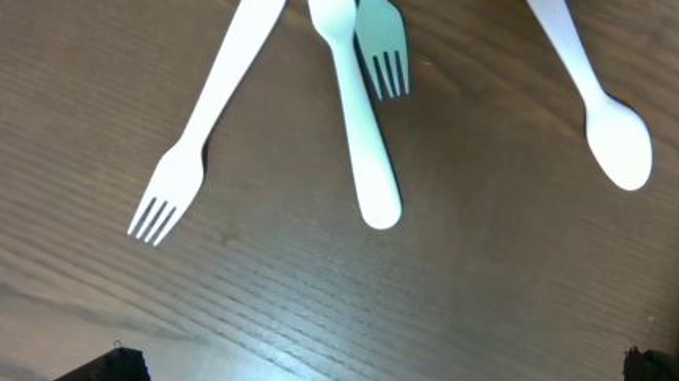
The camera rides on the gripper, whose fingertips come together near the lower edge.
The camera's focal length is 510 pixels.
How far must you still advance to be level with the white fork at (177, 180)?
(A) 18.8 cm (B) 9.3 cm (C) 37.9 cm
A
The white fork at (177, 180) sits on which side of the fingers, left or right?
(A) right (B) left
B
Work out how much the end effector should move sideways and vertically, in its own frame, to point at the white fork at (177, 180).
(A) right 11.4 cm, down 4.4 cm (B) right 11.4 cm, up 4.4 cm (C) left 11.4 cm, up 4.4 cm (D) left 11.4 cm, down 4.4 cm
D
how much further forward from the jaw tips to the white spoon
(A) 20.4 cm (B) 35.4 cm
A
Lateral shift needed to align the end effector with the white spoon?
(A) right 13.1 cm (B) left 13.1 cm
A
